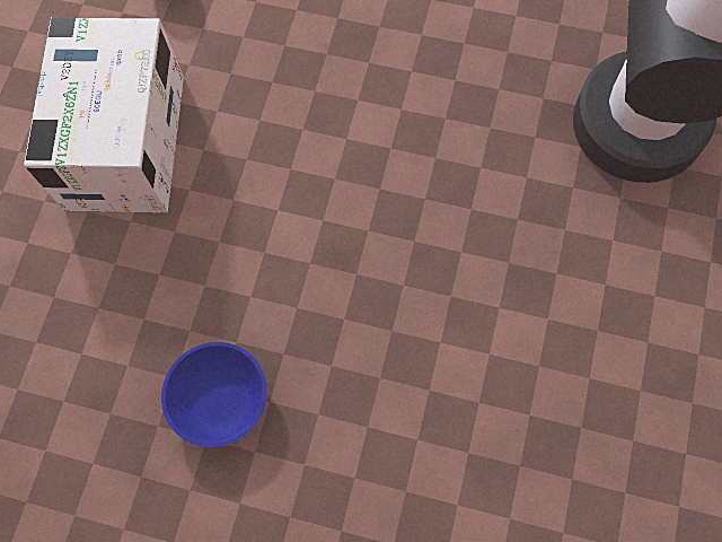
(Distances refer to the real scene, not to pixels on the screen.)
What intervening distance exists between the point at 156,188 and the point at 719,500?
1.616 feet

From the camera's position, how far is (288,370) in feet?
2.17

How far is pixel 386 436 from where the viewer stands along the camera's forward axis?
0.64 meters

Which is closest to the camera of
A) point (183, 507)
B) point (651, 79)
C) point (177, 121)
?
point (651, 79)

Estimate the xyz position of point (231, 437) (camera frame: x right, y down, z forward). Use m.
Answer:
(-0.097, 0.125, 0.628)

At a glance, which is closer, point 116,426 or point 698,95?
point 698,95

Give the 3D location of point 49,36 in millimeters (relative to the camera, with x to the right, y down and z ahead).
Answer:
(-250, -187, 668)

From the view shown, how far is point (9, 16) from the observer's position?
78.1 centimetres

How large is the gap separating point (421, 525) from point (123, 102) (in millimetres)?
393

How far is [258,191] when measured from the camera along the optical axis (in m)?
0.71

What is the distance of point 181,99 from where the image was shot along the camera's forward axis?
2.448 ft

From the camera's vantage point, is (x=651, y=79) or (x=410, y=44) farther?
(x=410, y=44)

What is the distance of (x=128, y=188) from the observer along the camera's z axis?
66.4 centimetres

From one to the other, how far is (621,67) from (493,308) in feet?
0.76

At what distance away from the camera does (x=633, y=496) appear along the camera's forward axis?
62.3 centimetres

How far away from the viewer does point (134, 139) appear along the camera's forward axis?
63.5 centimetres

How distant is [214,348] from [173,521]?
0.13 metres
